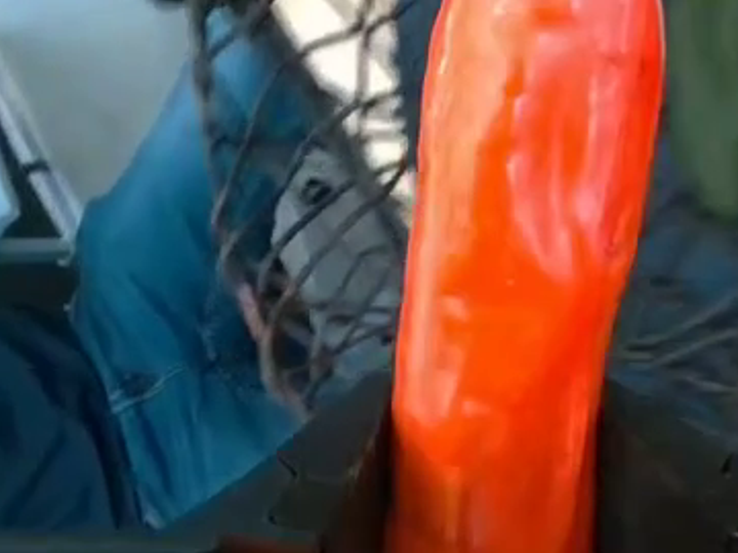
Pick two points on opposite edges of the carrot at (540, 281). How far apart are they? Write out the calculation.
Actual size ≈ 2.7 cm
Edges: (407, 267), (623, 290)
Size in the image = √((623 − 407)² + (290 − 267)²) = 217 px
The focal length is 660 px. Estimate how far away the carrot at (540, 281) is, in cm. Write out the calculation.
Depth = focal length × actual size ÷ size in the image = 660 × 2.7 ÷ 217 = 8.2 cm
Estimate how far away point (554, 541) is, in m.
0.082
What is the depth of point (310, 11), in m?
0.316
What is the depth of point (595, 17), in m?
0.076
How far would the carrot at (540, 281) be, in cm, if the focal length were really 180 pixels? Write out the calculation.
Depth = focal length × actual size ÷ size in the image = 180 × 2.7 ÷ 217 = 2.2 cm
